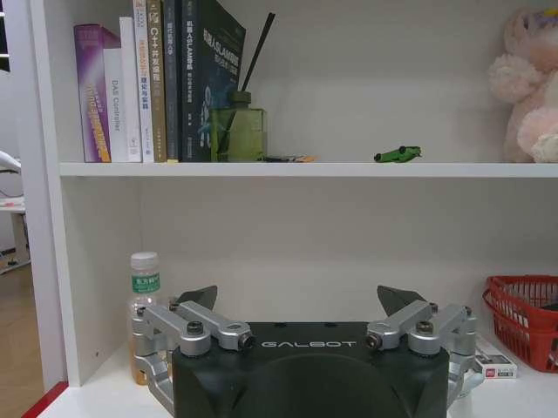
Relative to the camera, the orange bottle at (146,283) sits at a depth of 0.530m.
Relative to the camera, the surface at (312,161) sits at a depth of 0.579m.
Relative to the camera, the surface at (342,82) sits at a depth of 0.678m.
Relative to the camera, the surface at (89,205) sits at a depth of 0.556m.
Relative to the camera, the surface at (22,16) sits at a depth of 0.692m.
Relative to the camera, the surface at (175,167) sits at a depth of 0.472m.
